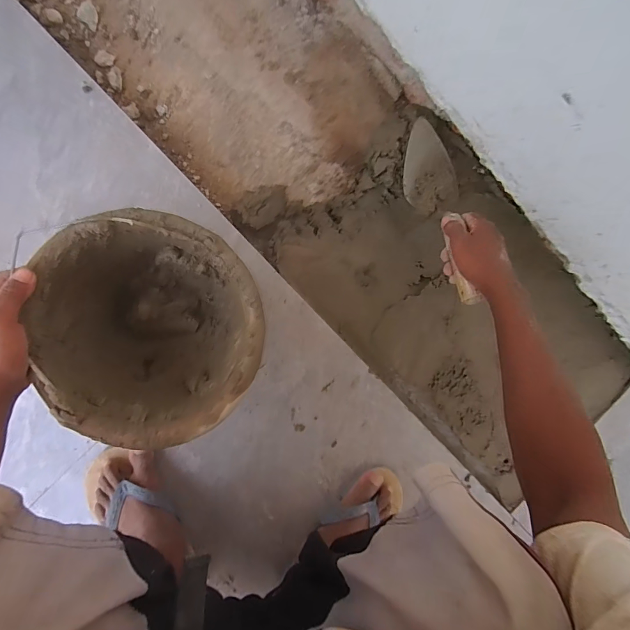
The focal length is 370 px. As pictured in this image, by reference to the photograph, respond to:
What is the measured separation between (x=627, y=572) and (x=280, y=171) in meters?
0.62

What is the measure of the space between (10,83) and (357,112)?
0.51 metres

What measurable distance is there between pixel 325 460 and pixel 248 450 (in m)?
0.13

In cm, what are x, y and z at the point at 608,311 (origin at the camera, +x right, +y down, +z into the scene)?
(49.6, -0.6, 62.2)

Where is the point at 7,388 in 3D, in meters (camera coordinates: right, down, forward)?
(-0.303, 0.072, 0.363)

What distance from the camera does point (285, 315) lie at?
0.59 m

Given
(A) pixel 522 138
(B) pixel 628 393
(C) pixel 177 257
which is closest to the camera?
(C) pixel 177 257

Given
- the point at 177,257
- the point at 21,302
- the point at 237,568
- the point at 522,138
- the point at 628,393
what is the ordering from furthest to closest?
the point at 628,393 → the point at 237,568 → the point at 522,138 → the point at 177,257 → the point at 21,302

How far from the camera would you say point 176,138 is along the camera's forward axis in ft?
1.96

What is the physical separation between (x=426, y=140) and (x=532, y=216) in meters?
0.21

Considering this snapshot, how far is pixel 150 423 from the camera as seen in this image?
423 millimetres

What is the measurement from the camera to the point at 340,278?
0.61 m

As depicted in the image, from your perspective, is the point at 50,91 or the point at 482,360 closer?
the point at 50,91

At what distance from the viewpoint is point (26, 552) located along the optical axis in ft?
0.71

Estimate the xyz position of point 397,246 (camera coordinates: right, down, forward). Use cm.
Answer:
(13.8, -11.6, 62.0)

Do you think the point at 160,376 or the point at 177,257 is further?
the point at 160,376

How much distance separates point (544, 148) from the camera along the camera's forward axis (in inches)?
19.47

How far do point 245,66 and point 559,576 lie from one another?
743 mm

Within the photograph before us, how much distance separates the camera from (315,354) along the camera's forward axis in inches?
23.54

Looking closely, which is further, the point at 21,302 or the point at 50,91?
the point at 50,91

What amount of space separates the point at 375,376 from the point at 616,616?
1.341ft

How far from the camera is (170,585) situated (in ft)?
0.97

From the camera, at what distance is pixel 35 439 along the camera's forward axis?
549 millimetres
